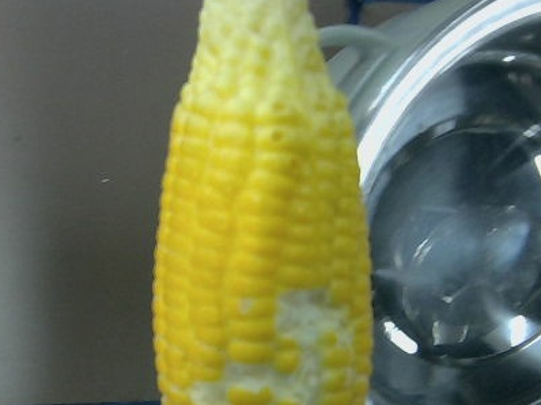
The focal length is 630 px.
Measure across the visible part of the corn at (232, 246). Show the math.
Real span ≈ 4.6 cm
Edges: (156, 246), (366, 246)
Span in the image = 366 − 156 = 210 px
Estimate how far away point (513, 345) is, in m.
0.352
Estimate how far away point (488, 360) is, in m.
0.352
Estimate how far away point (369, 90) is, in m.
0.225
